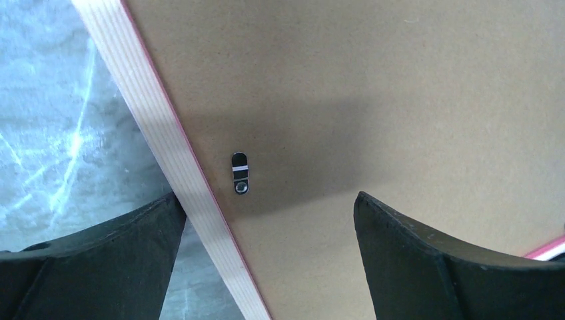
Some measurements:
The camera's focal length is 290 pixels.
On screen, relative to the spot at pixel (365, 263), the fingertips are higher.
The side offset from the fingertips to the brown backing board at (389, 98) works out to 6.6 centimetres to the right.
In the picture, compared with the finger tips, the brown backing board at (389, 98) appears higher.
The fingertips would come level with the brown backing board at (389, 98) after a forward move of 4.9 centimetres.
